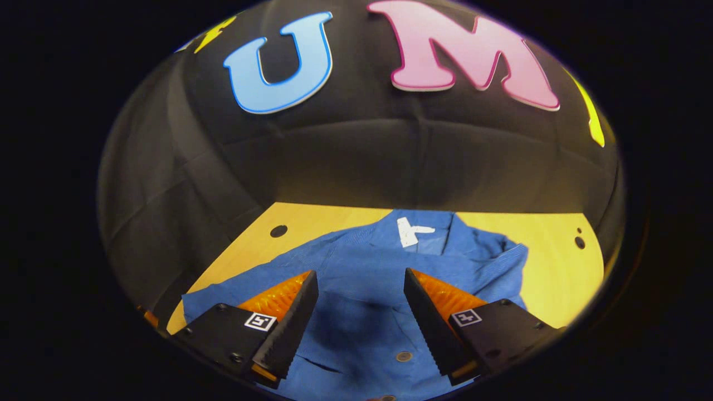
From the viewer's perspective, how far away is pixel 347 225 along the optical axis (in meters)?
0.442

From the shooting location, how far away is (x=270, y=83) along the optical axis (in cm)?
26.8

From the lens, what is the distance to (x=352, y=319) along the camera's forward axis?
216 millimetres

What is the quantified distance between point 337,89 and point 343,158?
0.177 m

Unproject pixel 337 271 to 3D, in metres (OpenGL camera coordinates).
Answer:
(-0.036, -0.137, -0.304)

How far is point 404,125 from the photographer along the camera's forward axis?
298 millimetres

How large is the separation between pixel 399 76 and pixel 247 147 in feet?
1.436

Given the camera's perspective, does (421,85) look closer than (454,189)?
Yes

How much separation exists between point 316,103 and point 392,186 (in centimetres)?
27.5

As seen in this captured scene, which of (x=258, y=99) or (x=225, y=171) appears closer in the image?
(x=258, y=99)

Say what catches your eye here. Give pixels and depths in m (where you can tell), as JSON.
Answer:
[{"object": "shirt", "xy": [362, 262], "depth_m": 0.315}, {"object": "shoulder", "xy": [509, 256]}]

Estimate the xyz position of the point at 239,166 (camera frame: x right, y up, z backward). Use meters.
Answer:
(-0.385, 0.144, -0.475)

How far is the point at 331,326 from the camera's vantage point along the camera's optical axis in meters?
0.206

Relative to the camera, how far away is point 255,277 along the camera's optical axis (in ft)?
1.018

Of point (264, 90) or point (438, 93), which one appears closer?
point (438, 93)

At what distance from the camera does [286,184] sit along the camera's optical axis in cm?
50.5

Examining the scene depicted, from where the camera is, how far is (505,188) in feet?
1.026

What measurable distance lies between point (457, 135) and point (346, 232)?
335 mm
